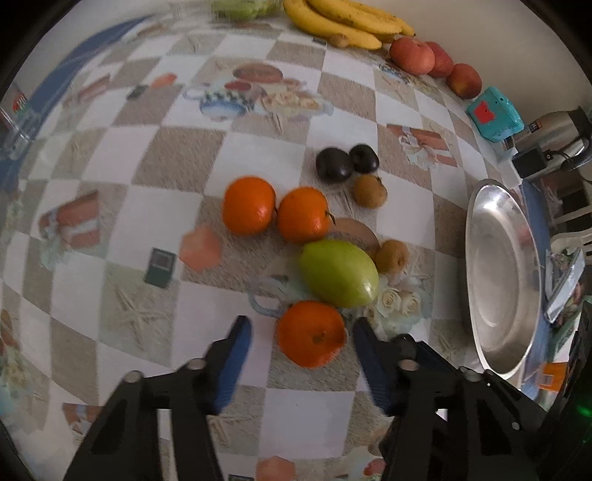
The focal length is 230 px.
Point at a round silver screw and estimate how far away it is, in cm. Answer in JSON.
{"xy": [407, 365], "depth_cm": 7.5}
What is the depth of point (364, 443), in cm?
13.7
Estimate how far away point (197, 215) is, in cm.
14.3
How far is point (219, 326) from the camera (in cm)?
13.5
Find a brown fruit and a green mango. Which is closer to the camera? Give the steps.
Brown fruit: at (370, 194), depth ~ 15.2 cm
Green mango: at (340, 273), depth ~ 12.2 cm
Depths: 12.2 < 15.2
Closer to the camera: green mango
